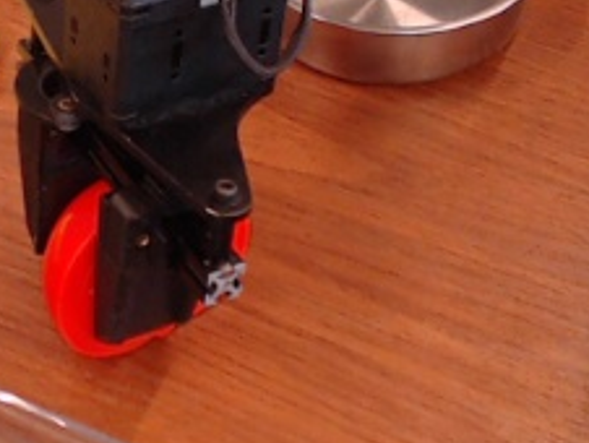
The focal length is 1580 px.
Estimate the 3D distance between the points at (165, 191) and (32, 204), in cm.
6.6
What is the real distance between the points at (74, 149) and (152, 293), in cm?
4.5
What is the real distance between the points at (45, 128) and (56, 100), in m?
0.008
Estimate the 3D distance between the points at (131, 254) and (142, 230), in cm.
0.8
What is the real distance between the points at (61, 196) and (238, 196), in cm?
8.2
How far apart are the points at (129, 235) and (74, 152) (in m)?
0.051
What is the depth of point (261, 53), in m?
0.379
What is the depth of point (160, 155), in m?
0.360
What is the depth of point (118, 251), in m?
0.375
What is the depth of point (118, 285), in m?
0.381
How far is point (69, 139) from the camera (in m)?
0.410
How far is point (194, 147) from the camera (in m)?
0.363
